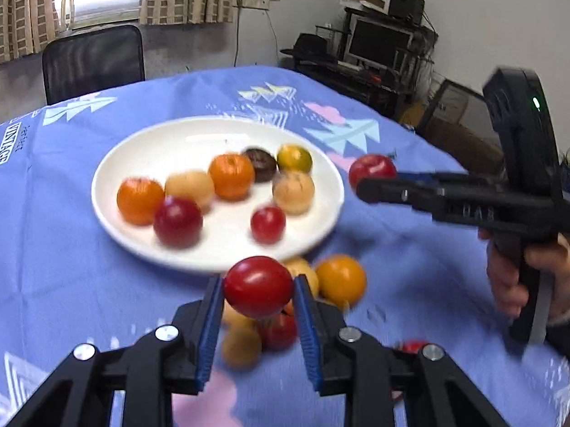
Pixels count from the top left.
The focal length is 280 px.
the small red tomato near (x=259, y=292) grip opening: 2.8 centimetres
distance from camera to the small red tomato near (x=259, y=292): 11.0 centimetres
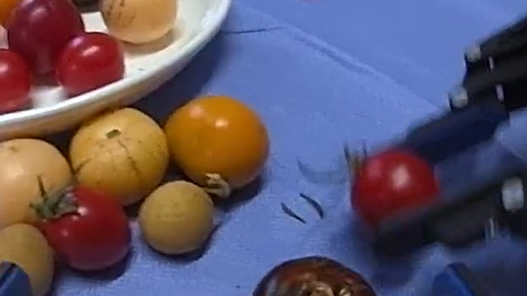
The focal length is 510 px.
the orange near (x=216, y=141) grip opening: 3.8 centimetres
distance from camera to the orange near (x=216, y=141): 19.4 centimetres
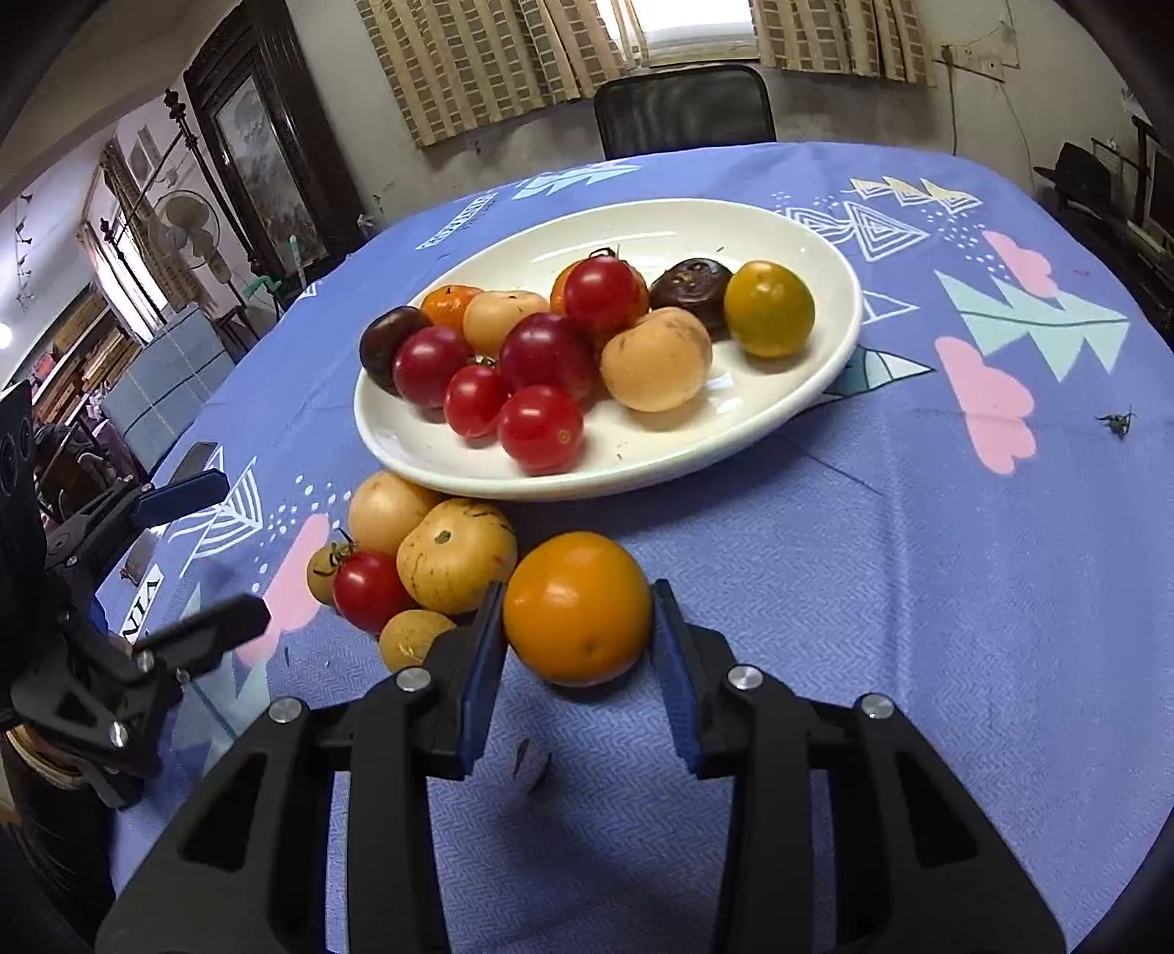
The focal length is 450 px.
the orange fruit near (x=578, y=607) grip opening: 3.7 centimetres
distance from camera to the orange fruit near (x=578, y=607): 9.7 centimetres
